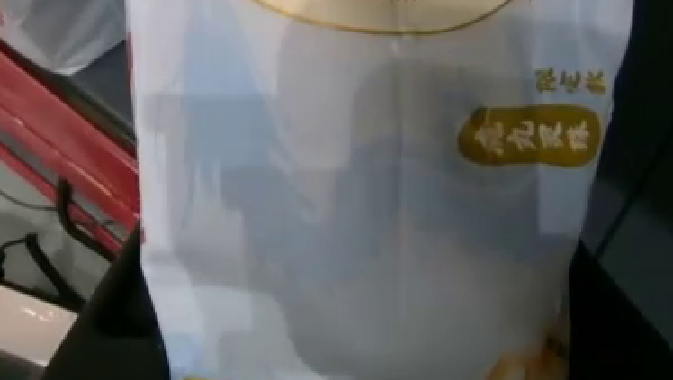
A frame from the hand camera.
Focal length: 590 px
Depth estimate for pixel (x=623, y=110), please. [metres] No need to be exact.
0.32 m
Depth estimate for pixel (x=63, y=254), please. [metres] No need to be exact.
1.12 m
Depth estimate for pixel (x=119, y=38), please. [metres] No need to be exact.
0.28 m
